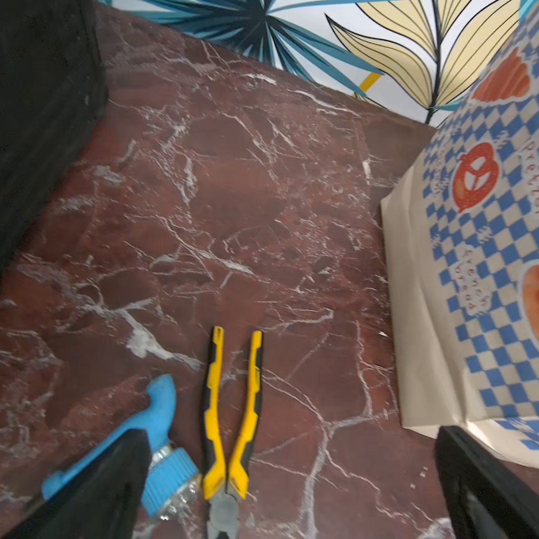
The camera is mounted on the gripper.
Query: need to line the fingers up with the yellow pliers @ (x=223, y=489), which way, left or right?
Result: Left, I think.
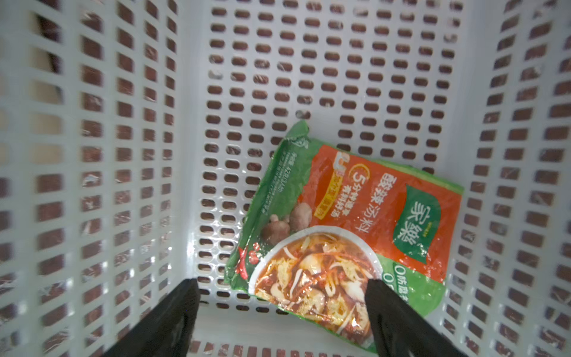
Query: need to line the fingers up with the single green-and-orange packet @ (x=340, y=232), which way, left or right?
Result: Right, I think.
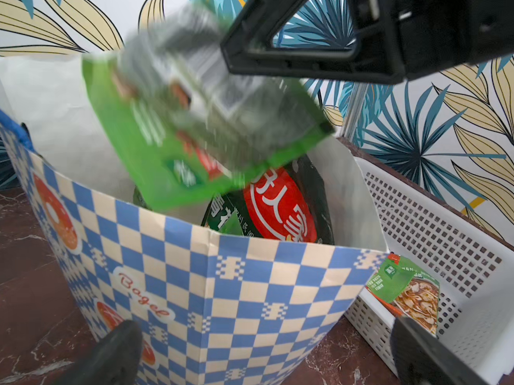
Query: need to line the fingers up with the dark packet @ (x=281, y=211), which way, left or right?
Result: Right, I think.
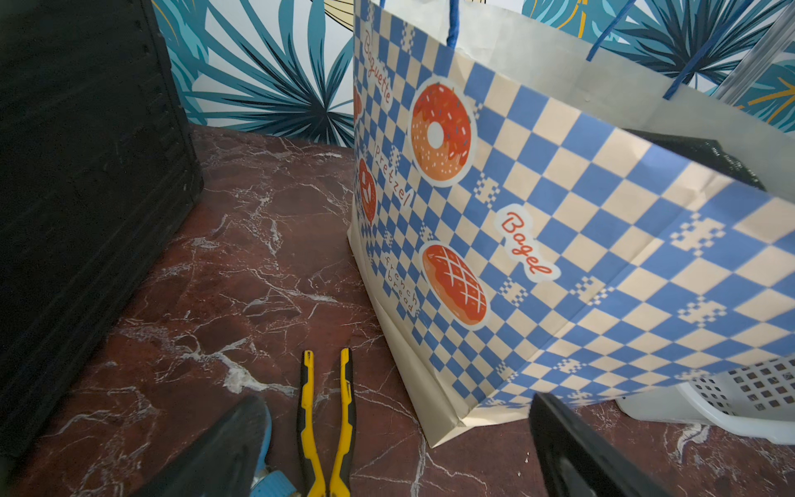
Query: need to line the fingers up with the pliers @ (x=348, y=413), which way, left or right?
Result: Left, I think.
